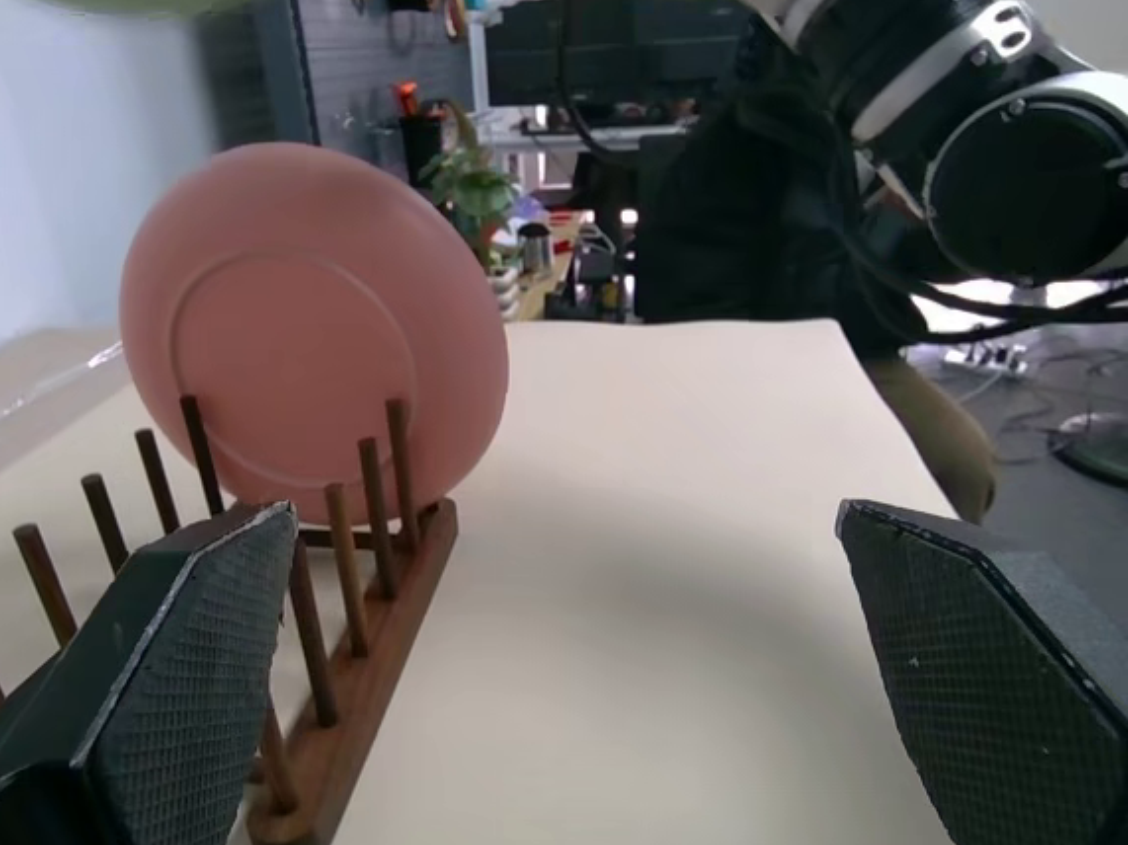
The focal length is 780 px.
Width of the pink plate please. A rough figure will do. ~183 millimeters.
What's the distance to the pink plate from the camera position? A rough figure will do. ~342 millimeters.
